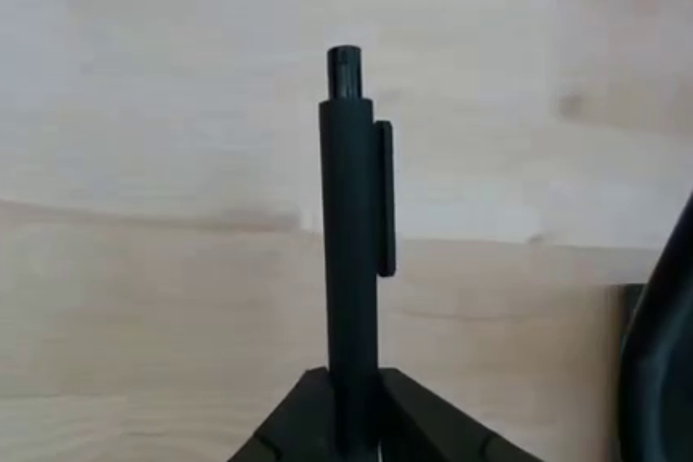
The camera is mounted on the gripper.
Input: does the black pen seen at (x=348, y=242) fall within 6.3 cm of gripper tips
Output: yes
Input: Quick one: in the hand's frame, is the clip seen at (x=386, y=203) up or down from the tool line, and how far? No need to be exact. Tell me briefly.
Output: 4 cm up relative to the gripper axis.
